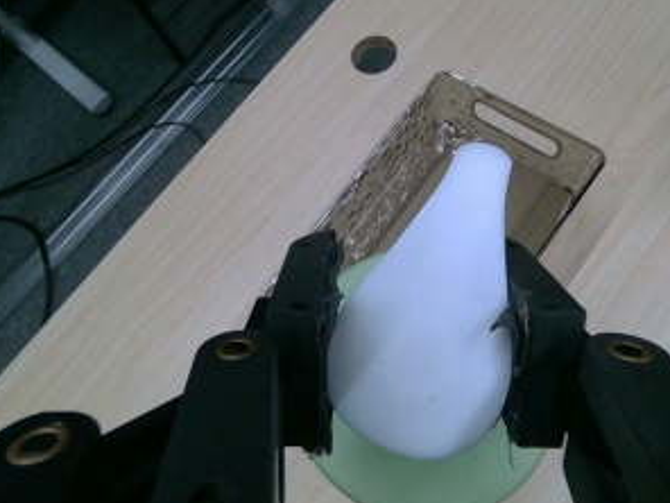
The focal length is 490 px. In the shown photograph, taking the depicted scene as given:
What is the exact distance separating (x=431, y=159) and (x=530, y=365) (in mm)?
414

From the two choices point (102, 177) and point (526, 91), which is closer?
point (526, 91)

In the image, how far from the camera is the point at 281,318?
0.078m

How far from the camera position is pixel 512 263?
9.4cm

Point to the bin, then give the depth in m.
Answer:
[546, 168], 0.432 m

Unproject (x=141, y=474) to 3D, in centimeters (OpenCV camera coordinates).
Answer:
(-2.5, 2.9, 6.5)

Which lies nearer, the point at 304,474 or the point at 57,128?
the point at 304,474

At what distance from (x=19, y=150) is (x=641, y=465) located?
5.576ft

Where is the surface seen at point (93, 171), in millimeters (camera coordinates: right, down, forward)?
(-652, -218, 1362)

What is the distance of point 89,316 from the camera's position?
19.91 inches

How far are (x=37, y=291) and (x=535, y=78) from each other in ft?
4.199

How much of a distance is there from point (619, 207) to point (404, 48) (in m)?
0.270

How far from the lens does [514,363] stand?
0.083 m

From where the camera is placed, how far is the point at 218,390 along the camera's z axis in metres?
0.063

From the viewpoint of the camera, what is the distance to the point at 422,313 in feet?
0.287

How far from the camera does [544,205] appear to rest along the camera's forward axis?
1.434 feet

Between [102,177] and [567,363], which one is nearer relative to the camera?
[567,363]

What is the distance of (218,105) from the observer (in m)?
1.341
